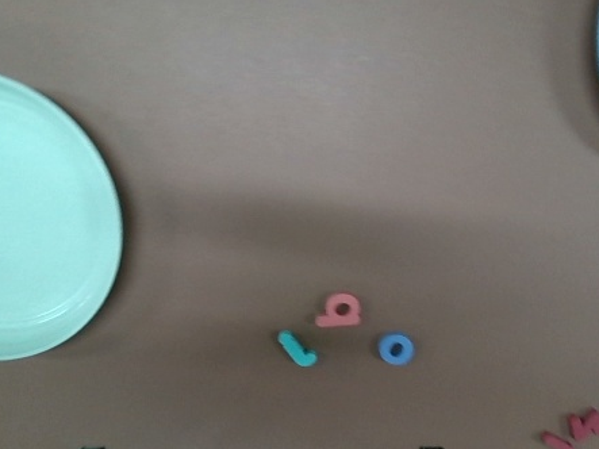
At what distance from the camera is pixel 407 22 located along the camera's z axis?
0.358m

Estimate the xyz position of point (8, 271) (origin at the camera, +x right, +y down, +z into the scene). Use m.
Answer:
(-0.210, 0.034, 0.374)

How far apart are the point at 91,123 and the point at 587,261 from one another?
373mm

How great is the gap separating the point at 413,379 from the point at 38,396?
0.294 meters

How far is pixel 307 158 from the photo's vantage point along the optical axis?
1.223 feet

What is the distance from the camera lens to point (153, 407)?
0.402 m

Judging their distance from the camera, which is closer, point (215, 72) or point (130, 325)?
point (215, 72)

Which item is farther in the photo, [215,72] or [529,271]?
[529,271]

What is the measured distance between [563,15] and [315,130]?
7.17 inches

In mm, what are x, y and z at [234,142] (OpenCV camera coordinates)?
(-45, -57, 370)

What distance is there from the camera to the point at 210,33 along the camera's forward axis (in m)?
0.357

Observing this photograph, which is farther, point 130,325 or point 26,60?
point 130,325

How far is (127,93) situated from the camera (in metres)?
0.362

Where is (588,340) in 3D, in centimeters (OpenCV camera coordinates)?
(22.5, 9.0, 40.1)

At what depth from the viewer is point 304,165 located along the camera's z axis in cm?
37.4

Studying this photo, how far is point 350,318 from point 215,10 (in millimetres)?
233

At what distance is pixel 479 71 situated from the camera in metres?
0.365

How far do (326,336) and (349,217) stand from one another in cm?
9.3

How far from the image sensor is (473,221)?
383 mm

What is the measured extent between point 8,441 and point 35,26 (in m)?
0.314

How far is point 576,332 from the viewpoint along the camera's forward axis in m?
0.400
